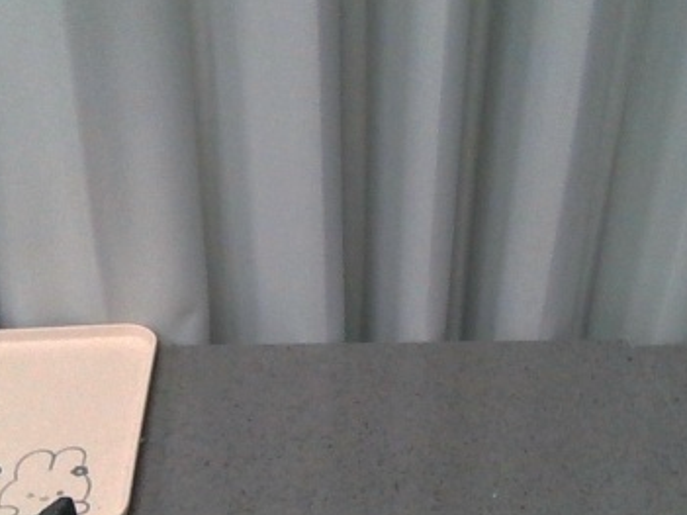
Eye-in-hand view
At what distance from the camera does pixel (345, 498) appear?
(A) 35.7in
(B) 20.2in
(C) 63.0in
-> B
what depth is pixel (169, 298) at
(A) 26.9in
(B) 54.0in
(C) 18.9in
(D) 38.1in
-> A
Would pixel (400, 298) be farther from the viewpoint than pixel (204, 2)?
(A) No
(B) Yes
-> B
